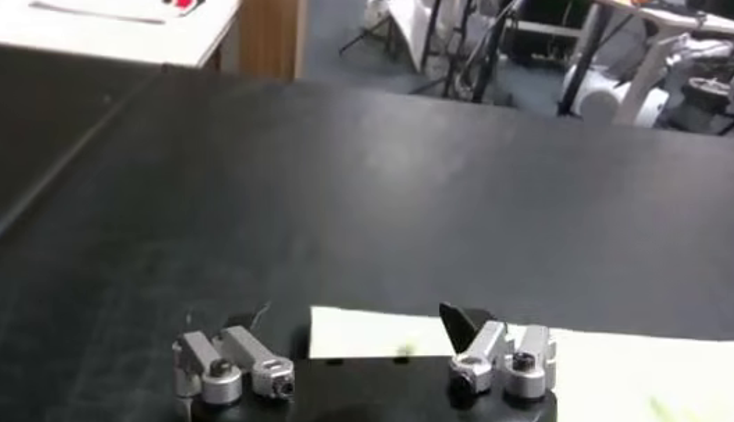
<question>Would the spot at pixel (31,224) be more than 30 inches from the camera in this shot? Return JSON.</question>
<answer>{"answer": false}</answer>
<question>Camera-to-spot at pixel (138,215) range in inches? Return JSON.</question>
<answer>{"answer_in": 12.1}</answer>
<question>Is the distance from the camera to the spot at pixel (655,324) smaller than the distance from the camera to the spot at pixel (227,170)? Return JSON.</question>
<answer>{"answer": true}</answer>
